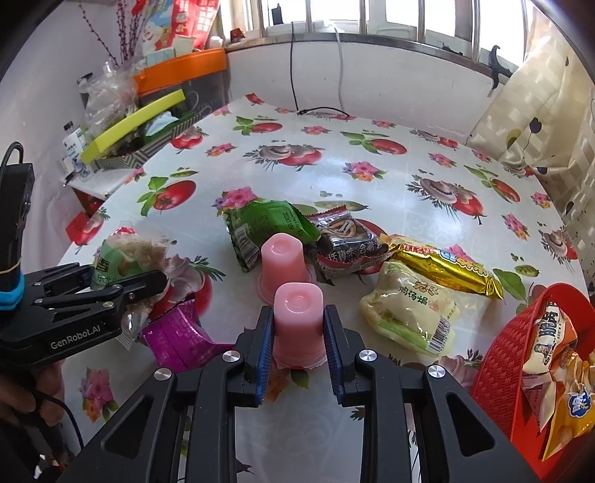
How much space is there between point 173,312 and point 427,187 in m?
0.31

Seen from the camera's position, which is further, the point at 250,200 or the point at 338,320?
the point at 250,200

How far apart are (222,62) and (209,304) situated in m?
0.68

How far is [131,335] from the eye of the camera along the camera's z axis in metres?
0.12

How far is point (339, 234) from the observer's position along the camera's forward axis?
172 mm

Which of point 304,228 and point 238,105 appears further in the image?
point 238,105

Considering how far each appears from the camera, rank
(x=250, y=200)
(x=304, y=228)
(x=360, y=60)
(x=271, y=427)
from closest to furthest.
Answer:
(x=271, y=427)
(x=304, y=228)
(x=250, y=200)
(x=360, y=60)

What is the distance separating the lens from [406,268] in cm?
16.1

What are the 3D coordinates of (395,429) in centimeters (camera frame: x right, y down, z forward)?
(2.7, 4.8, 4.4)

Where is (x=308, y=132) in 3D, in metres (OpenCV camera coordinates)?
(0.021, -0.222, 0.382)

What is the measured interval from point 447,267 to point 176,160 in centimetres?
41.9

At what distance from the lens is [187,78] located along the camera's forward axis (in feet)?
1.35

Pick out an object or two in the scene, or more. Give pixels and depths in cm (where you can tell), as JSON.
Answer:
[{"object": "red woven plastic basket", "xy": [502, 353]}, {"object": "pale yellow pillow pack", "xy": [409, 312], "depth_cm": 13.3}, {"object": "dark sachet", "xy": [346, 242], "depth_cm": 15.9}, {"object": "gold foil bar", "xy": [446, 268], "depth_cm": 15.6}, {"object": "green pouch", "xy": [260, 223], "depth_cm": 17.2}, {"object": "crumpled magenta foil wrapper", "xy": [179, 340], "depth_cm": 11.7}]

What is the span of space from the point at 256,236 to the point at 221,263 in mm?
46

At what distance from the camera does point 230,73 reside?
52.4cm

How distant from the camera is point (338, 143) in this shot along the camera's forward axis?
1.139 feet

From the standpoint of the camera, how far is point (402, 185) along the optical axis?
26.1 cm

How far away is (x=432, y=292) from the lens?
0.458ft
